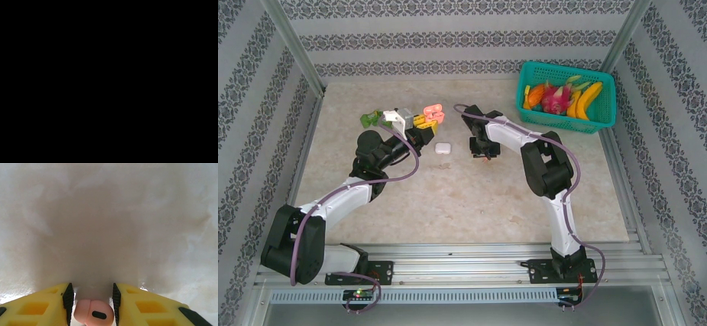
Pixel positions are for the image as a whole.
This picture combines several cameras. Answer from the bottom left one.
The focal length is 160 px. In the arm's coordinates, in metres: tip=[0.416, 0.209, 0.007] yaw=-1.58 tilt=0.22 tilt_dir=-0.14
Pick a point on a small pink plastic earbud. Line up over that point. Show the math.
Small pink plastic earbud: pixel (93, 316)
Where the gripper would land: (92, 290)
Gap right in the picture ~ 0.000 m
Gap up in the picture ~ -0.010 m
Picture right, in the arm's axes = (cos(yaw), sin(yaw)) = (cos(-1.58), sin(-1.58)) = (-0.009, -1.000)
Picture up, in the arm's axes = (-sin(yaw), cos(yaw)) = (1.000, -0.009)
Move = gap right * picture right + gap up * picture up = 0.000 * (-0.009, -1.000) + (-0.010) * (1.000, -0.009) = (-0.010, 0.000) m
Goal = tip + move = (0.416, 0.209) + (-0.010, 0.000) = (0.406, 0.209) m
Distance to move = sqrt((-0.010)**2 + 0.000**2) = 0.010 m
Already lined up (within 0.02 m)? 0.010 < 0.02, so yes
